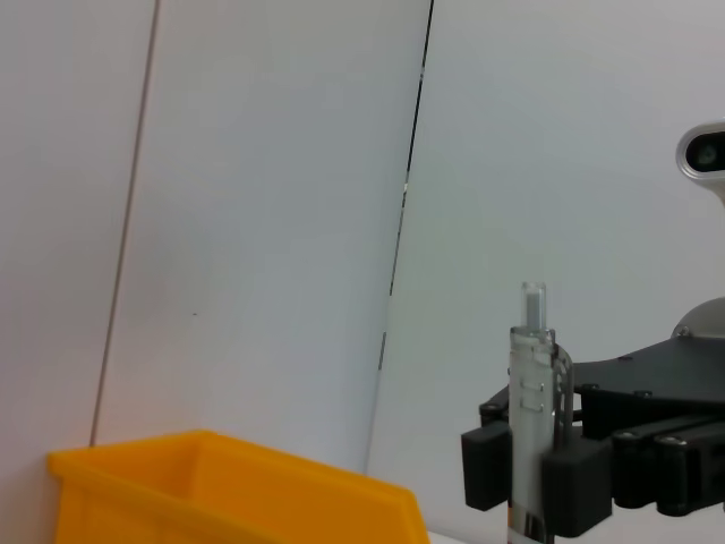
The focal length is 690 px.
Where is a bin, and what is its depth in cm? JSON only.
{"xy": [193, 487], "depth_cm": 52.0}
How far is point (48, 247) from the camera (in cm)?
40.7
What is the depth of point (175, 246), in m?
0.495
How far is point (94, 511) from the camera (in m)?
0.410
